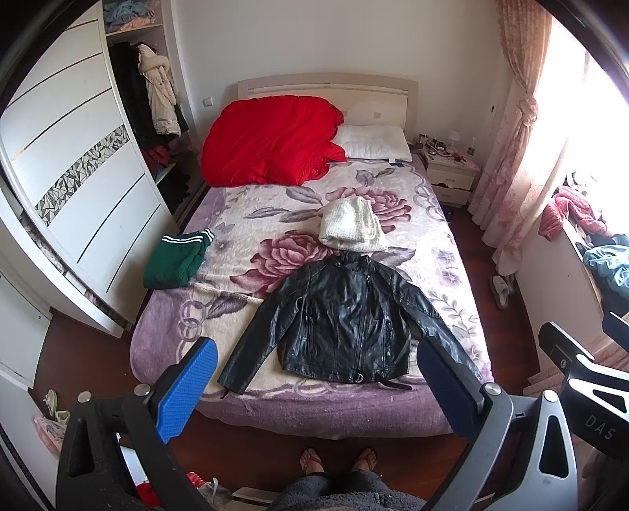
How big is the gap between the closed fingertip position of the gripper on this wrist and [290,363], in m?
0.719

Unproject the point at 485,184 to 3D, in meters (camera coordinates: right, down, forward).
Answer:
(1.431, -0.653, 1.560)

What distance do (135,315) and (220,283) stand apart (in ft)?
3.325

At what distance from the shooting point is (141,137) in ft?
4.860

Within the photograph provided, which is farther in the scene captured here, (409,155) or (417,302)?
(409,155)

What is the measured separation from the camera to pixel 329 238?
102.9cm

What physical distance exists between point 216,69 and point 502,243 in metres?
2.708

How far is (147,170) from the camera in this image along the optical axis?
1.454 m

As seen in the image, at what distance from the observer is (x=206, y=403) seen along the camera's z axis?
759mm

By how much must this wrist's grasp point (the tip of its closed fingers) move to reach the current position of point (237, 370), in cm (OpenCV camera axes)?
(-25.3, 33.2, 63.8)

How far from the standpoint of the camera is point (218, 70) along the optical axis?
151.3cm

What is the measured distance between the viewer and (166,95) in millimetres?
1427

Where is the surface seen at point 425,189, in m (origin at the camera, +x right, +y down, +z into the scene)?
(0.716, -0.469, 1.369)

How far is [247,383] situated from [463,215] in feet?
6.778

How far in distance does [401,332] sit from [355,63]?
1874 millimetres

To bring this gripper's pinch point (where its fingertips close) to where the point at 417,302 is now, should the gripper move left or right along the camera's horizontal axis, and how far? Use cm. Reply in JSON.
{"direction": "right", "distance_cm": 40.2}

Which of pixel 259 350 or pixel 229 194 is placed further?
pixel 229 194

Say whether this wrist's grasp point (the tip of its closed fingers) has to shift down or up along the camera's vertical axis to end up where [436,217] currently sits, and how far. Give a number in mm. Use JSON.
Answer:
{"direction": "up", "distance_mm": 291}

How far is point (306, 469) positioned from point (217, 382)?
2.076 feet

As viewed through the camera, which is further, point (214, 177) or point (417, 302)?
point (214, 177)

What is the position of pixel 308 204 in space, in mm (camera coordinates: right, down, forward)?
(-11, -332, 1333)

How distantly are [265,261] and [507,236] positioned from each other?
1.640m

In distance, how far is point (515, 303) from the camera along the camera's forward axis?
126.7cm

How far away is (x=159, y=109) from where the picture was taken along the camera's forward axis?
56.72 inches

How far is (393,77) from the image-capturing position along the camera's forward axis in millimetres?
1415
